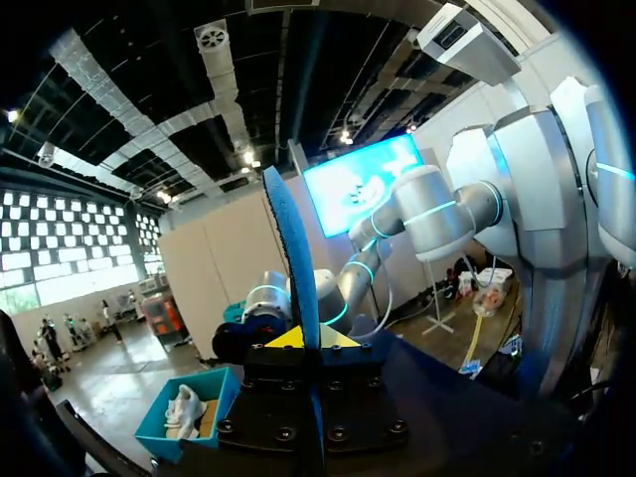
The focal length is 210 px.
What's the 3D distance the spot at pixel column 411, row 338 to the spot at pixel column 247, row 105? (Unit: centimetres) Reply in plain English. The 3D distance between the spot at pixel column 411, row 338 and the spot at pixel column 247, row 105 comes to 606 centimeters.
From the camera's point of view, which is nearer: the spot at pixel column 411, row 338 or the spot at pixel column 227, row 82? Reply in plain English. Between the spot at pixel column 411, row 338 and the spot at pixel column 227, row 82, the one more in the foreground is the spot at pixel column 411, row 338.
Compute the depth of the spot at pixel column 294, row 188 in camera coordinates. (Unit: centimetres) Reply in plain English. The depth of the spot at pixel column 294, row 188 is 210 centimeters.
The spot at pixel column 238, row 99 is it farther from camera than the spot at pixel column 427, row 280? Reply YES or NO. YES
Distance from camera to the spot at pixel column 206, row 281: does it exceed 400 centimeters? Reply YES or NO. NO
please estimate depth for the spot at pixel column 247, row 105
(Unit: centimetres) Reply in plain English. The estimated depth of the spot at pixel column 247, row 105 from the camera is 455 centimeters.
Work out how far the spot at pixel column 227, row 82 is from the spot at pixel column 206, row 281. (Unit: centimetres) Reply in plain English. A string stretched from the spot at pixel column 227, row 82 to the spot at pixel column 206, row 281 would measure 420 centimeters.
